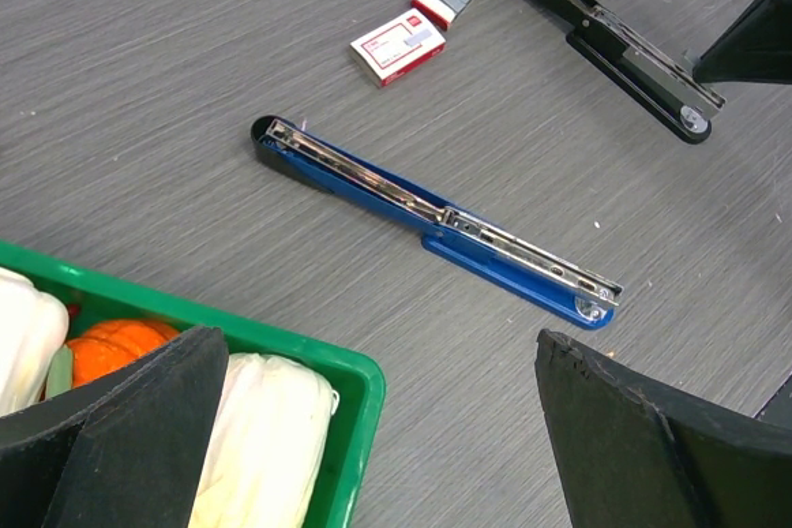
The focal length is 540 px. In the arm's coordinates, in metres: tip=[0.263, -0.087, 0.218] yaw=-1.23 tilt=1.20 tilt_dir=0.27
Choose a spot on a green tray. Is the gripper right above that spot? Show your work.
Green tray: pixel (107, 298)
Going straight down, the gripper lands at: (328, 392)
Gap right in the picture ≈ -0.116 m
Gap up in the picture ≈ 0.044 m
Picture right, in the arm's axes = (cos(yaw), sin(yaw)) = (cos(-1.23), sin(-1.23)) = (0.334, -0.942)
Picture up, in the arm's axes = (-sin(yaw), cos(yaw)) = (0.942, 0.334)
Move = gap right × picture right + gap up × picture up = -0.116 × (0.334, -0.942) + 0.044 × (0.942, 0.334) = (0.003, 0.124) m
Goal = tip + move = (0.263, -0.087) + (0.003, 0.124) = (0.266, 0.037) m
Length of the move = √(0.003² + 0.124²) = 0.124 m
Lined up (within 0.02 m)? 0.124 ≥ 0.02, so no
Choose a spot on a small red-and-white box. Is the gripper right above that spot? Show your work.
Small red-and-white box: pixel (397, 47)
Going straight down, the gripper lands at: (328, 392)
Gap right in the picture ≈ 0.048 m
Gap up in the picture ≈ 0.266 m
Picture right, in the arm's axes = (cos(yaw), sin(yaw)) = (cos(-1.23), sin(-1.23)) = (0.334, -0.942)
Picture up, in the arm's axes = (-sin(yaw), cos(yaw)) = (0.942, 0.334)
Move = gap right × picture right + gap up × picture up = 0.048 × (0.334, -0.942) + 0.266 × (0.942, 0.334) = (0.267, 0.044) m
Goal = tip + move = (0.263, -0.087) + (0.267, 0.044) = (0.530, -0.043) m
Length of the move = √(0.267² + 0.044²) = 0.271 m
Lined up (within 0.02 m)? 0.271 ≥ 0.02, so no
